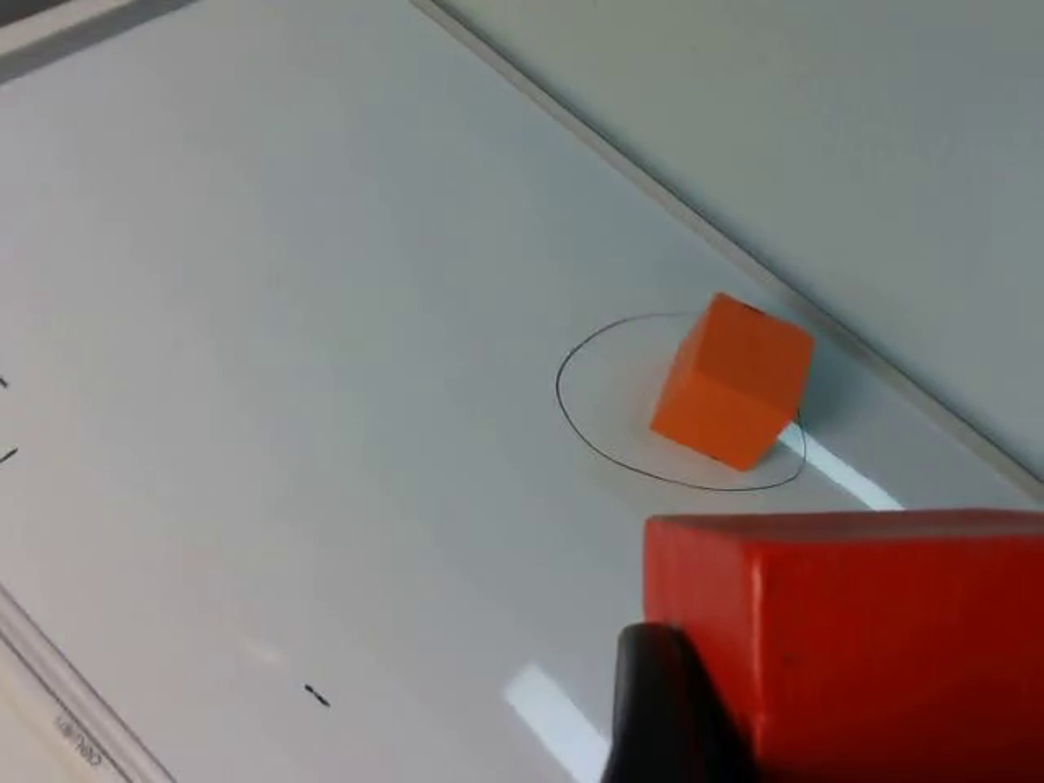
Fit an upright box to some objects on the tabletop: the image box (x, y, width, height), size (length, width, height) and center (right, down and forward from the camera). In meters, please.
orange cube: [651, 292, 163, 178], [0.053, 0.045, 0.063], [0.093, 0.000, 0.462] m

